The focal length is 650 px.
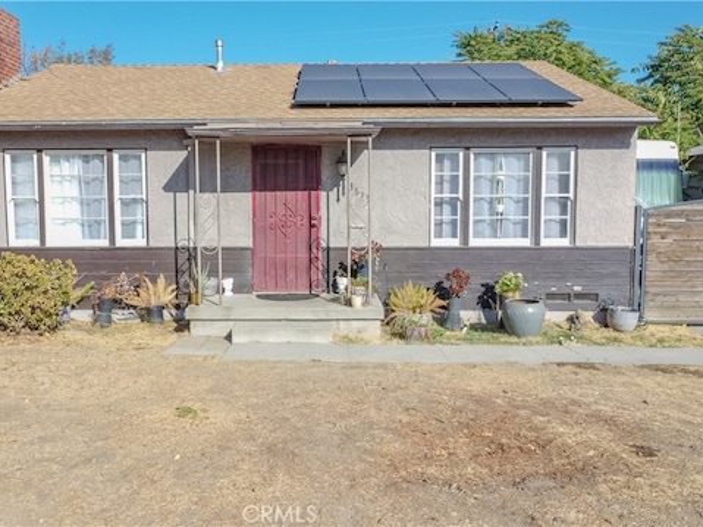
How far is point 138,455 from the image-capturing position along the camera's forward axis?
16.1 feet

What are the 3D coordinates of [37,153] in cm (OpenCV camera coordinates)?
(-507, -178, 1022)

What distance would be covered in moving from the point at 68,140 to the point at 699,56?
25175mm

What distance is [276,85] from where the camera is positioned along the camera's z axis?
1208 centimetres

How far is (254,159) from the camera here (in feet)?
34.3

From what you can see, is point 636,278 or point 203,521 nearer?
point 203,521

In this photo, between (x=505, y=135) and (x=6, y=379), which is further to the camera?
(x=505, y=135)

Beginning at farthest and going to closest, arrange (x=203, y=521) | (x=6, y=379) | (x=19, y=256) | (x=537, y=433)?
(x=19, y=256) → (x=6, y=379) → (x=537, y=433) → (x=203, y=521)

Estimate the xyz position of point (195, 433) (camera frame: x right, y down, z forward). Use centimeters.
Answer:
(-131, 143, 541)

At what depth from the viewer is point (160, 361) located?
7.92 m

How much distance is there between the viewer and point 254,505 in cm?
417

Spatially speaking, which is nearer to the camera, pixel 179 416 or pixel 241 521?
pixel 241 521

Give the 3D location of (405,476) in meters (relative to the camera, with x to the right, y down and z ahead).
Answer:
(0.38, 1.52, 4.70)

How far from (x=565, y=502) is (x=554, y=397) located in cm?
253

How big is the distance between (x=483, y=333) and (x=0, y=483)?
7.13 m

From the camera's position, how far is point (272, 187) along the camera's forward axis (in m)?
10.5

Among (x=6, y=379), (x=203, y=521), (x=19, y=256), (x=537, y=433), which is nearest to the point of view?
(x=203, y=521)

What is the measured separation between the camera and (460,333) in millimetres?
9898

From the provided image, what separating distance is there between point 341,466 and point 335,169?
6.40 m

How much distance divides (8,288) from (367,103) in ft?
20.3

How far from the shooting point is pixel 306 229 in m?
10.6

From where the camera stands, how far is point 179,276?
10475 mm

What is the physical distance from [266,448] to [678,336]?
24.4 ft
